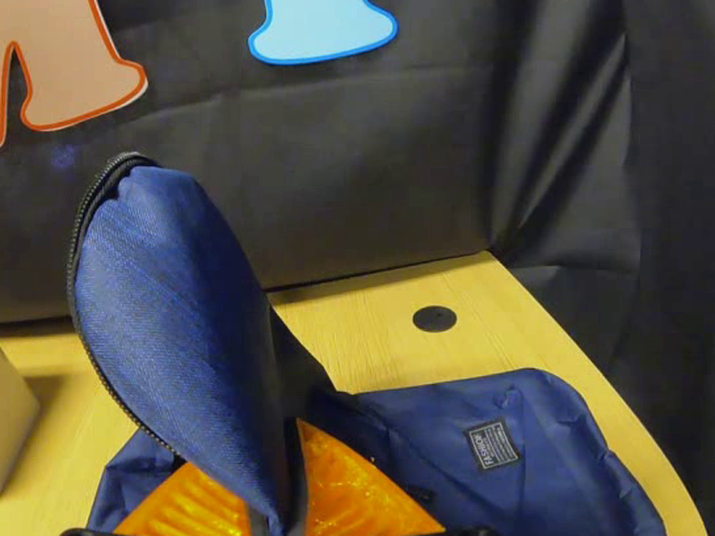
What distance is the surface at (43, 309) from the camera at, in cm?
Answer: About 55.4 cm
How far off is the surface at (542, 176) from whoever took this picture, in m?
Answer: About 0.673 m
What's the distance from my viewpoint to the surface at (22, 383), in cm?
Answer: About 42.7 cm
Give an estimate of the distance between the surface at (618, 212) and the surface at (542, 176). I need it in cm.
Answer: About 18.5 cm
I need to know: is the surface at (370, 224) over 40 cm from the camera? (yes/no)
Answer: Yes
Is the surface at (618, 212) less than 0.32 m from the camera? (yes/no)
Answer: No
